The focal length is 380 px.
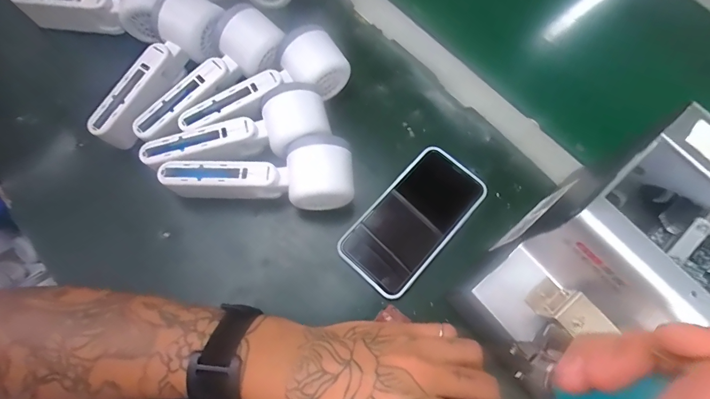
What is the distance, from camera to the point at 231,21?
0.349 meters

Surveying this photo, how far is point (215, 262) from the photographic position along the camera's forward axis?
0.339 meters

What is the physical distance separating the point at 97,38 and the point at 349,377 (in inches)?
17.09

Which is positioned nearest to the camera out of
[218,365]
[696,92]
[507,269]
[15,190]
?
[218,365]

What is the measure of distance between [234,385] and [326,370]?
0.196 feet

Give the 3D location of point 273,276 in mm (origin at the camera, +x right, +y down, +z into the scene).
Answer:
(-72, 68, 334)

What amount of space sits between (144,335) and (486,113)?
0.360 metres

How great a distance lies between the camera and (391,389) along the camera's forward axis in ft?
0.732

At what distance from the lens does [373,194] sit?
0.360 m

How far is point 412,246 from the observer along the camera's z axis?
13.96 inches

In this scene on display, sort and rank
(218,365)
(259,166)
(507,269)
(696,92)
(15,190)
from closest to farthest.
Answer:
(218,365), (507,269), (259,166), (15,190), (696,92)

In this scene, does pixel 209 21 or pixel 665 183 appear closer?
pixel 665 183

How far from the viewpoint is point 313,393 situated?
0.232m

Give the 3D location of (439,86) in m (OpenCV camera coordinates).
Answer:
(0.090, -0.121, 0.402)

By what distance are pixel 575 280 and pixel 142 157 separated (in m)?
0.356

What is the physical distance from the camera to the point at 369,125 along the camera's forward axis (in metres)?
0.393

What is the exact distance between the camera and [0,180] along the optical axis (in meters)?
0.346

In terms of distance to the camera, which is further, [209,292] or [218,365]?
[209,292]

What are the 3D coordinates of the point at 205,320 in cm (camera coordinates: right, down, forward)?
(-10.4, 8.5, 26.3)

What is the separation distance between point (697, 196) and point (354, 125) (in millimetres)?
276

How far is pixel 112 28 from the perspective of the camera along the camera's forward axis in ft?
1.277

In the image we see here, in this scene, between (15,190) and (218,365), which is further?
(15,190)
